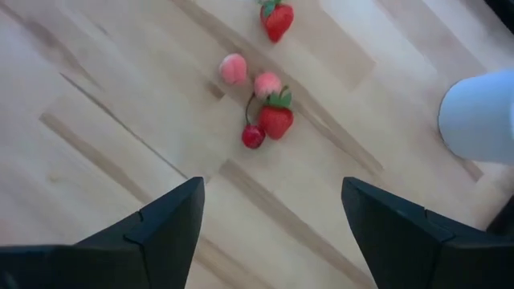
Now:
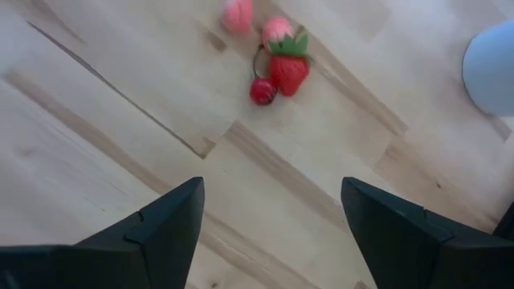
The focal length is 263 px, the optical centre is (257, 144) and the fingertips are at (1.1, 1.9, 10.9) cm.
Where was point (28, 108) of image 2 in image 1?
[58, 144]
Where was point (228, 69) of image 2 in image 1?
[224, 114]
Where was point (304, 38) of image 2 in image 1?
[288, 95]
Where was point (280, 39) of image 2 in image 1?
[268, 93]
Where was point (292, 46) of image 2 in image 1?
[278, 100]
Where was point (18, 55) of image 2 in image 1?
[51, 101]
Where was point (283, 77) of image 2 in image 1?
[270, 125]
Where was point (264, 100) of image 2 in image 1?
[253, 144]
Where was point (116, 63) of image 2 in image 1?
[130, 107]
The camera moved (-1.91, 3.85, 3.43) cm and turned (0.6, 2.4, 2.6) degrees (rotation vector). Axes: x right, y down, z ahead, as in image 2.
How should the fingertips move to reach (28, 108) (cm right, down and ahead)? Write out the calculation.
In image 1: (58, 144)
Lens distortion: small
Without the rotation = (58, 144) rotated by (-0.6, -2.4, -2.6) degrees = (40, 156)
Disparity in y = 156 - 108 = 48 px
Pixels from centre = 156 - 144 = 12 px
Depth = (focal length * move down - pixels from centre * move ahead) / disparity = (263 * 3.85 - 12 * 3.43) / 48 = (1012.55 - 41.16) / 48 = 971.39 / 48 = 20.2 cm
Right of the camera ≈ -17.9 cm
Down from the camera ≈ -2.8 cm
From the fingertips = (right, down, depth) - fingertips = (-17.9, -2.8, 20.2) - (1.1, 1.9, 10.9) = (-19.0, -4.7, 9.3) cm
Would closing now pinch that exact spot? no
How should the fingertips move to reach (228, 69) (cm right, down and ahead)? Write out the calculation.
In image 1: (224, 114)
Lens distortion: small
Without the rotation = (224, 114) rotated by (-0.6, -2.4, -2.6) degrees = (212, 118)
Disparity in y = 118 - 69 = 49 px
Pixels from centre = 118 - 144 = -26 px
Depth = (focal length * move down - pixels from centre * move ahead) / disparity = (263 * 3.85 - (-26) * 3.43) / 49 = (1012.55 - (-89.18)) / 49 = 1101.73 / 49 = 22.5 cm
Right of the camera = (x - centre x) * depth / focal length = (228 - 257) * 22.5 / 263 = -2.5 cm
Down from the camera = (y - centre y) * depth / focal length = (69 - 144) * 22.5 / 263 = -6.4 cm
From the fingertips = (right, down, depth) - fingertips = (-2.5, -6.4, 22.5) - (1.1, 1.9, 10.9) = (-3.6, -8.3, 11.6) cm
Would closing now pinch that exact spot? no
